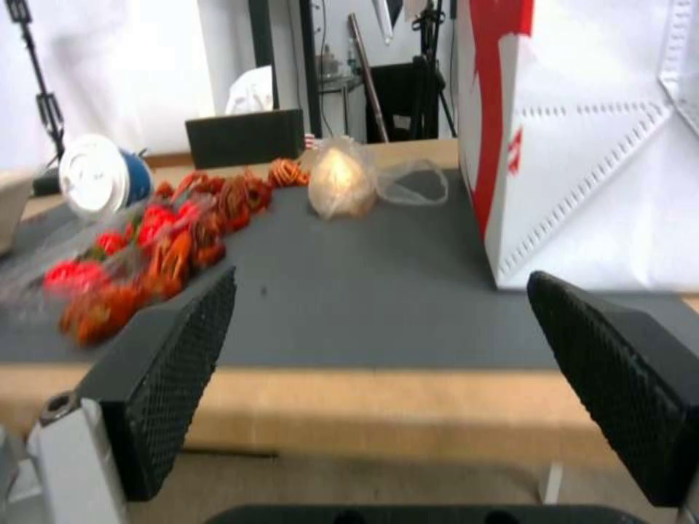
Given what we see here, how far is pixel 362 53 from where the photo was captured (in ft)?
8.720

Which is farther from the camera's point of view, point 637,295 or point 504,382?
point 637,295

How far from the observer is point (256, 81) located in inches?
29.76

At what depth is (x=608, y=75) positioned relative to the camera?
8.38 inches

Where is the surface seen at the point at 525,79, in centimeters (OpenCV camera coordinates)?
(10.7, -8.4, 21.7)

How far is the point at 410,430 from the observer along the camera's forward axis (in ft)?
0.601

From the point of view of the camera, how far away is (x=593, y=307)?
0.093 meters

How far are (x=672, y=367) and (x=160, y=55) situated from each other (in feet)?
3.011

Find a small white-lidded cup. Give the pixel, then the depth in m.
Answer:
(95,175), 0.493 m

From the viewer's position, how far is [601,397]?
9.0 centimetres

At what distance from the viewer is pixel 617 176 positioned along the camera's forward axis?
0.228 m

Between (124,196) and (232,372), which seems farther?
(124,196)

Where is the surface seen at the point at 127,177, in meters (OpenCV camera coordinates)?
(-0.320, -0.091, 0.507)

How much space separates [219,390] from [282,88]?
1020 millimetres

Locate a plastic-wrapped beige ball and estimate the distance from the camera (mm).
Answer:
[338,181], 424 mm

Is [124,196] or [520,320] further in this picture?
[124,196]

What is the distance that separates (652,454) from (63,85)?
117.1 cm

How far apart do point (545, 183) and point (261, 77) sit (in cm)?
66.1

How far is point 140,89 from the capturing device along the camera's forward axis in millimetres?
802
